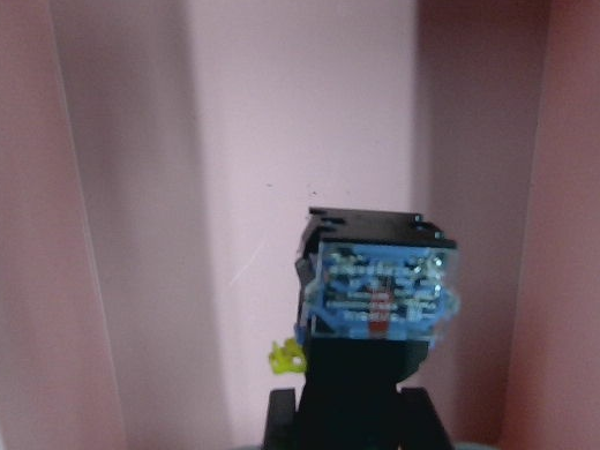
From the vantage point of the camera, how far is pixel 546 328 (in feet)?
0.86

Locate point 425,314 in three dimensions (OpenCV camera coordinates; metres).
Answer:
(0.030, 0.021, 0.127)

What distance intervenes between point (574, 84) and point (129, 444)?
0.28m

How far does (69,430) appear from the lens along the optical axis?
22.5cm

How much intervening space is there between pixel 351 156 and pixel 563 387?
0.15 metres

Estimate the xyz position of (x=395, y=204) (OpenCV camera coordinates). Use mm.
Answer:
(47, -10, 264)

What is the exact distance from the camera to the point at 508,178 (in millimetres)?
264

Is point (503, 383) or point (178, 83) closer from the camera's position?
point (178, 83)

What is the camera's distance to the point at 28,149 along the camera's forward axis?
20.0 centimetres

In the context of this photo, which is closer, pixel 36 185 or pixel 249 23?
pixel 36 185

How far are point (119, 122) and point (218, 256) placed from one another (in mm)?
77

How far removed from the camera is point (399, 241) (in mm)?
126

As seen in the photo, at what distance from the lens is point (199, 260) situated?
0.860 feet

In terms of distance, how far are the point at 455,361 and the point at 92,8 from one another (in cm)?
24.9

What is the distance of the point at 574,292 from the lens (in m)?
0.24

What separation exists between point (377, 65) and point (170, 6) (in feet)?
0.30

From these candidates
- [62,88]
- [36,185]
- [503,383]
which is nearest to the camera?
[36,185]

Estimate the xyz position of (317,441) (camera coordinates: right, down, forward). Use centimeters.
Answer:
(0.5, 5.6, 13.8)

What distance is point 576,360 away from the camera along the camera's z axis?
0.24 m

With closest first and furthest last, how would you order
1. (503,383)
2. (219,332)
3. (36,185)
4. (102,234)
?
(36,185), (102,234), (219,332), (503,383)

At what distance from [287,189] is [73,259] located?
0.331 ft

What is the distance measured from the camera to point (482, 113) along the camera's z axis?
0.25 m

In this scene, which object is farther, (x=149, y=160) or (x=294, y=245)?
(x=294, y=245)
